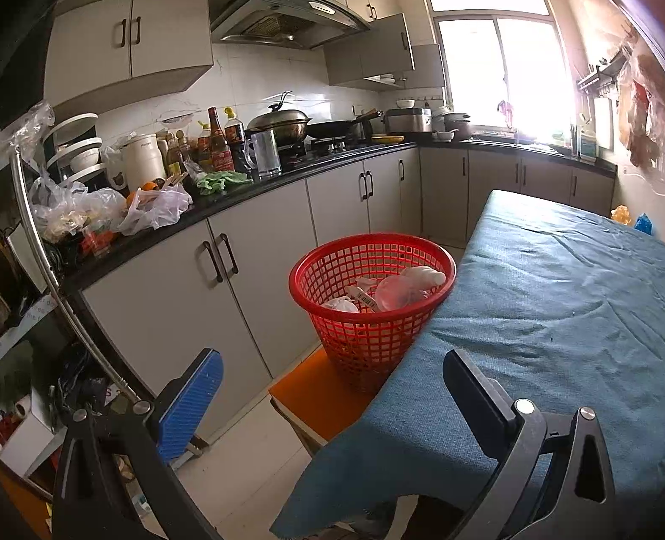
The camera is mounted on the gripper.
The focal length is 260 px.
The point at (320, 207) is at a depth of 968 mm.
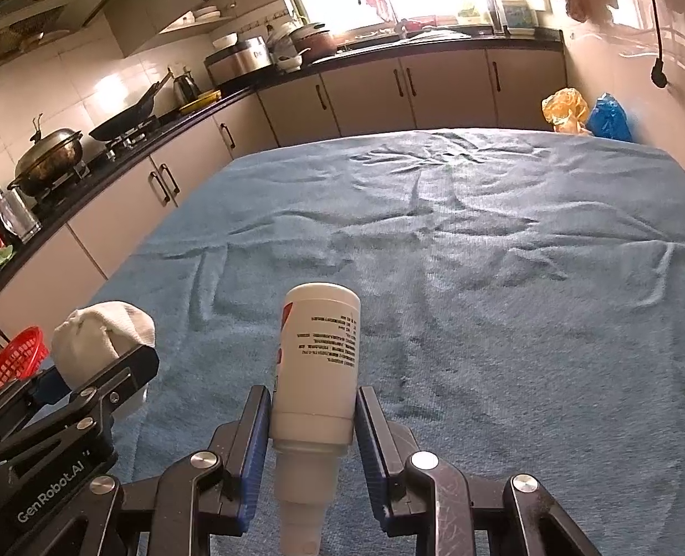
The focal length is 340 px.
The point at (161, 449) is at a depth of 161 mm.
